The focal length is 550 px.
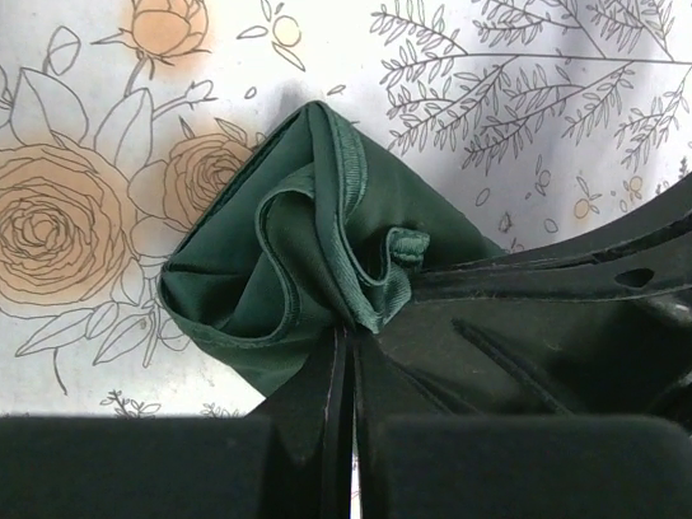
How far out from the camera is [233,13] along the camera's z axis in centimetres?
13.6

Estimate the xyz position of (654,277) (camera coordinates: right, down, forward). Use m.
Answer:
(0.073, 0.004, 0.127)

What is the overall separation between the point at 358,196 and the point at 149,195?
5.2cm

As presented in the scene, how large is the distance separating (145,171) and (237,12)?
0.149ft

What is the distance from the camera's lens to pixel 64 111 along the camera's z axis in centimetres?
12.4

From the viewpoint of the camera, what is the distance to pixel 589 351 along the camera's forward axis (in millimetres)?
140

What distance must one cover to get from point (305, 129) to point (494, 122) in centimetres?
7.5

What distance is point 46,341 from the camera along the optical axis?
5.27 inches

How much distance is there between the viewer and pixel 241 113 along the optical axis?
0.468ft

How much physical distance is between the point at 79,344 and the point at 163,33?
0.258ft

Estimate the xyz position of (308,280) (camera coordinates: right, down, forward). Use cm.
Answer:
(-0.9, 0.5, 13.3)

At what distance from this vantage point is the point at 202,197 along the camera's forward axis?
143 millimetres

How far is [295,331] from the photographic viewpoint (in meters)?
0.135

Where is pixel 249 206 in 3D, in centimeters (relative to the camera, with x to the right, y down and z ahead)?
(-2.4, -1.3, 13.8)

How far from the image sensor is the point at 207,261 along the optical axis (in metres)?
0.139

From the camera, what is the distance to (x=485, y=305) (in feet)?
0.467

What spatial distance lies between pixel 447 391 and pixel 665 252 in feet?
0.218

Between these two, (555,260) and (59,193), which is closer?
(59,193)
